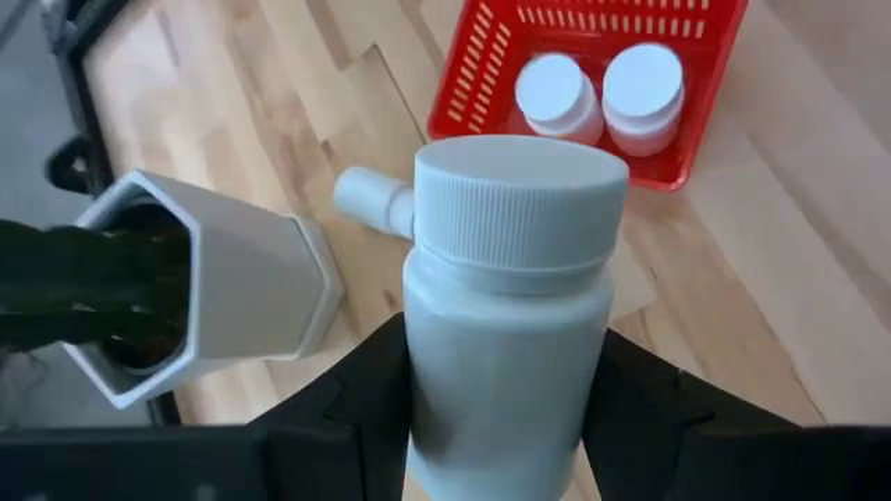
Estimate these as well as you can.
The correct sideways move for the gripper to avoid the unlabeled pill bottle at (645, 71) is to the left.
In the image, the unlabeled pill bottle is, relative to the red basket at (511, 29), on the right.
